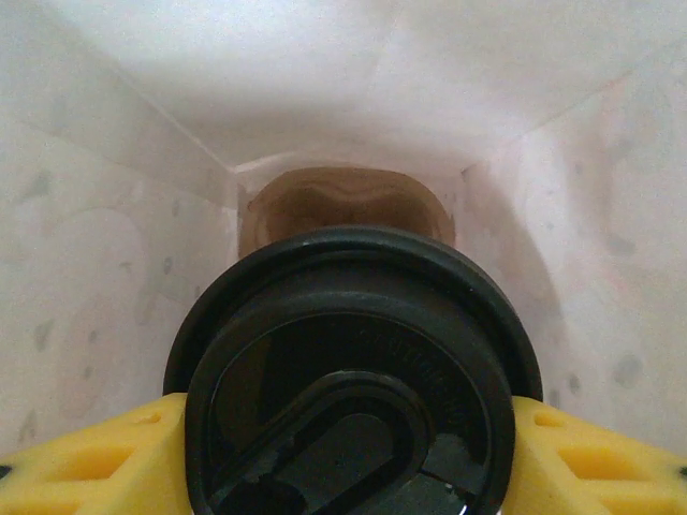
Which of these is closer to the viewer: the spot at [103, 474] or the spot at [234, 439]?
spot at [103, 474]
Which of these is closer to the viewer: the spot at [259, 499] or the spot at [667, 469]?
spot at [667, 469]
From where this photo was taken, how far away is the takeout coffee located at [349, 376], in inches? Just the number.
3.1
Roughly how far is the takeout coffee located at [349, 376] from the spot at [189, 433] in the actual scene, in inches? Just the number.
1.4
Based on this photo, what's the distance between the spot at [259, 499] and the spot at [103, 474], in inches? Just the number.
1.3
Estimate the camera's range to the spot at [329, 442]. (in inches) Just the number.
3.2
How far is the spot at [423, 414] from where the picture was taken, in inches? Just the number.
3.2
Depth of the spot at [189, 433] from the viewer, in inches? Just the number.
3.4
